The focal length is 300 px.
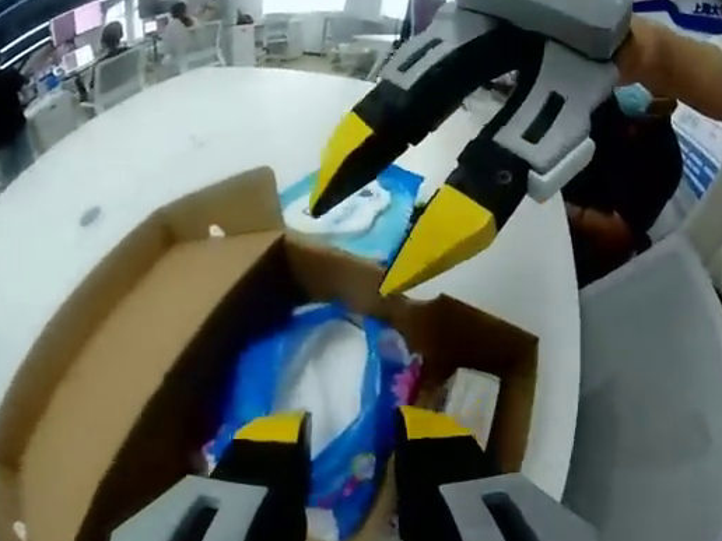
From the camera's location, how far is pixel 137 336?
13.4 cm

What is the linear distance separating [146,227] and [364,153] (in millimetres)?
214

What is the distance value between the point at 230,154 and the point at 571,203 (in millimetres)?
862

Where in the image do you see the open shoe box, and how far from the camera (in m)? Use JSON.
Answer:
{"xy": [105, 366], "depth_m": 0.124}

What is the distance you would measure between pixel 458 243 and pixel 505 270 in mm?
233

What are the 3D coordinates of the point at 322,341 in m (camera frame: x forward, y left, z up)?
(0.164, 0.022, -0.041)

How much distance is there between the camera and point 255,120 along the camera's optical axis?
0.451 m

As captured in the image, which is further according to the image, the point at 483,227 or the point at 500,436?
the point at 500,436

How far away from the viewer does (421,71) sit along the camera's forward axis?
103mm

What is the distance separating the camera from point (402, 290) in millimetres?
109

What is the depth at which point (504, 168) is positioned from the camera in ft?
0.276

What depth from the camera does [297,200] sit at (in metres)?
0.256

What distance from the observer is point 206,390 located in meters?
0.128

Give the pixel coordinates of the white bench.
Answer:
[77,213]

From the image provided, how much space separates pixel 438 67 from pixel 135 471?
0.224m

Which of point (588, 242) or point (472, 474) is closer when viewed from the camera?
point (472, 474)

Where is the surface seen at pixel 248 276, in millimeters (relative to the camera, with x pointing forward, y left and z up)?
(141, 56, -3)

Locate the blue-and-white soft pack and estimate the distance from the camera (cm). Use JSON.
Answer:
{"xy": [329, 401], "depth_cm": 14.5}

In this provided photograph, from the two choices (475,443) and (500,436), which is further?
(500,436)

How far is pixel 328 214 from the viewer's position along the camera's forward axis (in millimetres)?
246
